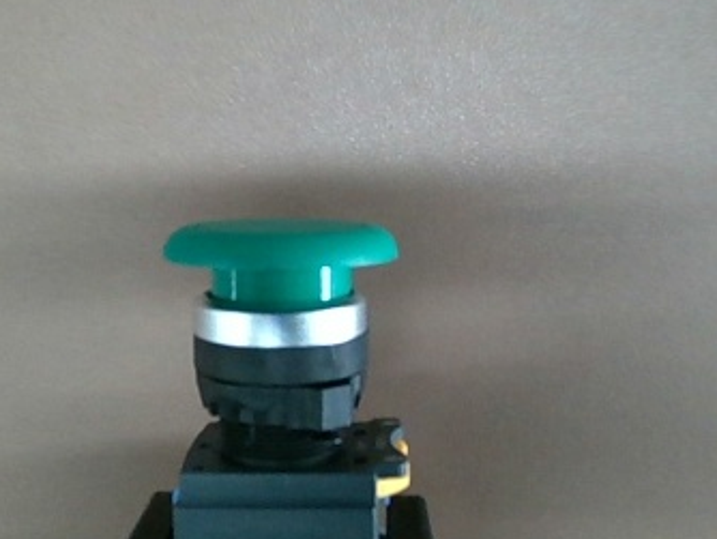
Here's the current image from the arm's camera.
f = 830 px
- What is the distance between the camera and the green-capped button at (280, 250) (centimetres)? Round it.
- 14 cm
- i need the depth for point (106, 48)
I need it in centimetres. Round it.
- 20 cm
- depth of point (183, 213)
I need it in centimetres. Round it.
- 20 cm
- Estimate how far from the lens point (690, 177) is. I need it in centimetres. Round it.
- 20 cm
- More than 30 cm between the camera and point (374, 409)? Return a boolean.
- False
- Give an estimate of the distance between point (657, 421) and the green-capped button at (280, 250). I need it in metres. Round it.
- 0.12 m
